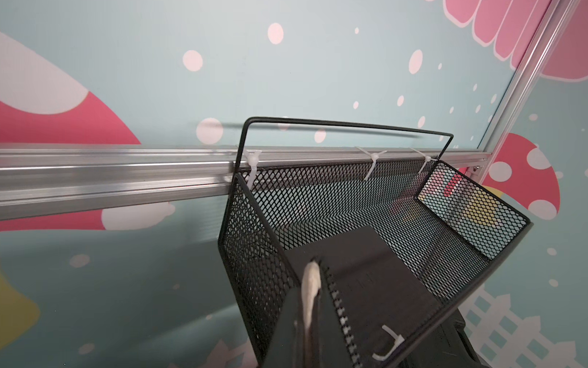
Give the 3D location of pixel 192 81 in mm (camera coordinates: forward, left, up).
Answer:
(193, 80, 77)

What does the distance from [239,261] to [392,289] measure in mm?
138

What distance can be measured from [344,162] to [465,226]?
9.89 inches

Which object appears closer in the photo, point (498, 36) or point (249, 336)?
point (249, 336)

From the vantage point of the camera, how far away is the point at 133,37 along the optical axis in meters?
0.161

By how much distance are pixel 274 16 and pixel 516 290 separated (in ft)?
2.523

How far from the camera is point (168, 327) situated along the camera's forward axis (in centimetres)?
29.4

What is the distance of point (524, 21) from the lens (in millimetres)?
445

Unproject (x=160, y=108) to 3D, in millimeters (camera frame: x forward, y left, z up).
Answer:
(189, 102, 55)

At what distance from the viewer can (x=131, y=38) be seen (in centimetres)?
16.1

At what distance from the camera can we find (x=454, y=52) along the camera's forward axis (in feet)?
1.223

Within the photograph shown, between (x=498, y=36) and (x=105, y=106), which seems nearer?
(x=105, y=106)

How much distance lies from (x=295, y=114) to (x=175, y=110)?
0.119m

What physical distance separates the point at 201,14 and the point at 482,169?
2.311 ft

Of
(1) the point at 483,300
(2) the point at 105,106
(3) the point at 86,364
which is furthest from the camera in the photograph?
(1) the point at 483,300

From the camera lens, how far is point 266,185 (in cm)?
22.4

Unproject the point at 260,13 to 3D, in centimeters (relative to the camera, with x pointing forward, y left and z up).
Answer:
(19.7, 2.8, 13.5)

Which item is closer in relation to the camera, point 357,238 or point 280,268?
point 280,268

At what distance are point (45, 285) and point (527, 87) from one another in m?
0.841

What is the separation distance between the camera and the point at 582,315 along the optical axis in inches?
19.40

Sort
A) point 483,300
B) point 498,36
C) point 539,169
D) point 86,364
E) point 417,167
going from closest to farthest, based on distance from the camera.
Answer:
point 86,364 → point 417,167 → point 498,36 → point 539,169 → point 483,300

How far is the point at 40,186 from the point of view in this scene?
5.60 inches

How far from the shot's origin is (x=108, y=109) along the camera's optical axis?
0.172m
